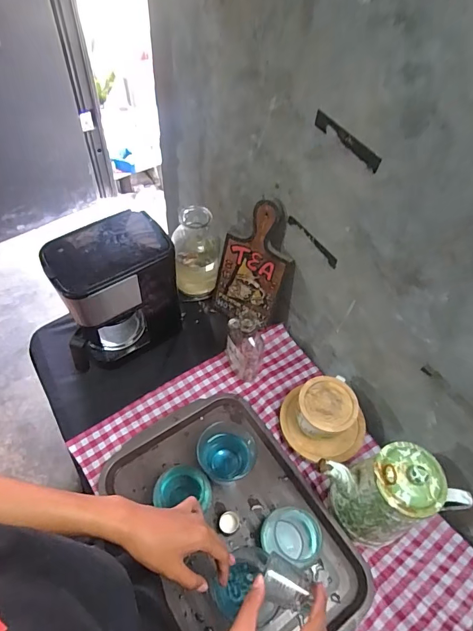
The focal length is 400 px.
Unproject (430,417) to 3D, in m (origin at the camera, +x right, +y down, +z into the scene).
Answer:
(0.307, 0.161, 0.628)

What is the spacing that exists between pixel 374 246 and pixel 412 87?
0.198 m

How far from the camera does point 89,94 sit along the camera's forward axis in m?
1.816

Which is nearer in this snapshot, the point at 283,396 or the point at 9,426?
the point at 283,396

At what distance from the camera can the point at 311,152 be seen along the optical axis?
1.949ft

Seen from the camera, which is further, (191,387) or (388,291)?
(191,387)

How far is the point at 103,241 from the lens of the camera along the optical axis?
65.1 cm

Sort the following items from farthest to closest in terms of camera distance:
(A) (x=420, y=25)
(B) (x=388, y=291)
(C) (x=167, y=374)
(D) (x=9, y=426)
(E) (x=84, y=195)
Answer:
(E) (x=84, y=195)
(D) (x=9, y=426)
(C) (x=167, y=374)
(B) (x=388, y=291)
(A) (x=420, y=25)

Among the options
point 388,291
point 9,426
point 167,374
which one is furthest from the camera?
point 9,426

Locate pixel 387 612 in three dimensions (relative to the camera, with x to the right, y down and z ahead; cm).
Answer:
(23.2, 45.7, 59.6)

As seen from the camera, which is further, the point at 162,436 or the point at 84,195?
the point at 84,195

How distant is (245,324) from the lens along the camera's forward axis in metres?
0.697

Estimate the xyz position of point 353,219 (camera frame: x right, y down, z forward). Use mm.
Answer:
(168, -136, 575)

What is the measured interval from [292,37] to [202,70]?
26.9 cm

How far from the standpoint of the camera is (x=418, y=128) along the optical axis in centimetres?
44.4

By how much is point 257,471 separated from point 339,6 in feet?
2.351

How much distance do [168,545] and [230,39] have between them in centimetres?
73.3

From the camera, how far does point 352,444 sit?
2.334 feet

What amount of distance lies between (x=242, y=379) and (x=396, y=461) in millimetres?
352

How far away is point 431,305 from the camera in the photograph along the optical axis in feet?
1.747

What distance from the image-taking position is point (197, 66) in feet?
2.516

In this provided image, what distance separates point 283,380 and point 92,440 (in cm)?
38.7

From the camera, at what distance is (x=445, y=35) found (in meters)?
0.385
